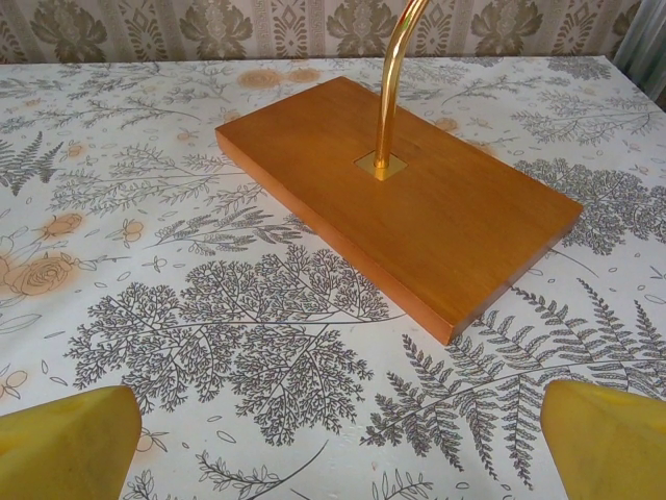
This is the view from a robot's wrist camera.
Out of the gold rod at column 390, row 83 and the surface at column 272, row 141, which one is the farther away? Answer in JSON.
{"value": "surface at column 272, row 141"}
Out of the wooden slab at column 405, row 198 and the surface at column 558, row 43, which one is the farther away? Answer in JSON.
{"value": "surface at column 558, row 43"}
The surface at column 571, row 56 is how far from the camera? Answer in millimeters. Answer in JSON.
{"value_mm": 404}
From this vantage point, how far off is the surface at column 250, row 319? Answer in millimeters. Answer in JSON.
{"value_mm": 204}
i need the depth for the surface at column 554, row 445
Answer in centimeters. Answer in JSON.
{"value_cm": 9.0}
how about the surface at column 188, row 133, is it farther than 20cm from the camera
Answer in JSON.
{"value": true}
